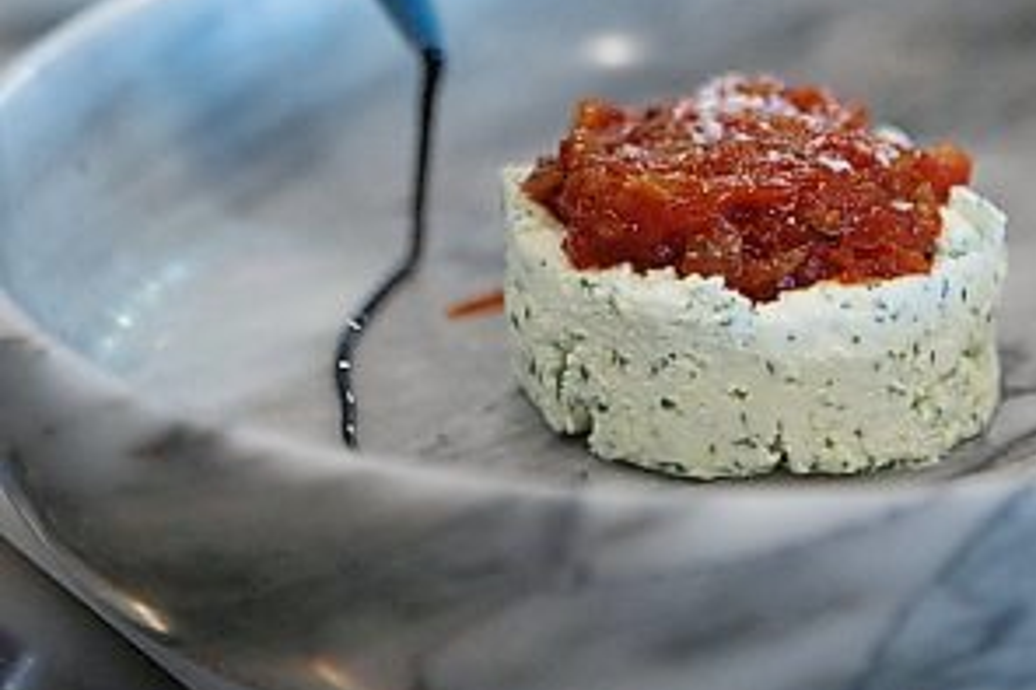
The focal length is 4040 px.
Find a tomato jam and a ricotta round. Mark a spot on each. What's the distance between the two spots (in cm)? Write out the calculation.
Tomato jam: pixel (747, 187), depth ≈ 60.6 cm
Ricotta round: pixel (757, 355), depth ≈ 59.9 cm
Difference across the image ≈ 2.5 cm
Depth difference = 60.6 - 59.9 = 0.7 cm
Distance = √(difference across the image² + depth difference²) = √(2.5² + 0.7²) = 2.6 cm
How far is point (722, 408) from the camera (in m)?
0.601
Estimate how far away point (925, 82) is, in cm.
73.2
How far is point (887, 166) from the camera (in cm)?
62.2
